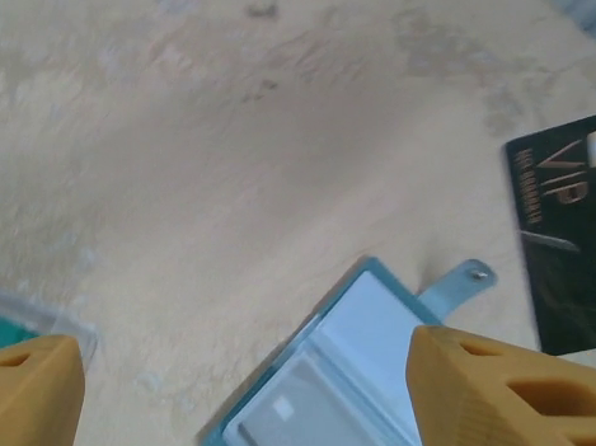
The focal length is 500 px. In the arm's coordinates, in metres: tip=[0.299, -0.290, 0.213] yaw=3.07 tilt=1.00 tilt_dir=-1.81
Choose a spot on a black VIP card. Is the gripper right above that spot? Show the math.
Black VIP card: pixel (578, 173)
Going straight down, the gripper lands at: (141, 414)
Gap right in the image ≈ 0.098 m
Gap up in the image ≈ 0.052 m
Image right, in the arm's axes = (cos(yaw), sin(yaw)) = (cos(3.07), sin(3.07)) = (-0.997, 0.072)
Image up, in the arm's axes = (-sin(yaw), cos(yaw)) = (-0.072, -0.997)
Move = gap right * image right + gap up * image up = 0.098 * (-0.997, 0.072) + 0.052 * (-0.072, -0.997) = (-0.101, -0.045) m
New position = tip + move = (0.299, -0.290) + (-0.101, -0.045) = (0.198, -0.335) m
Length of the move = sqrt((-0.101)^2 + (-0.045)^2) = 0.111 m
Lined up (within 0.02 m)? 0.111 >= 0.02, so no
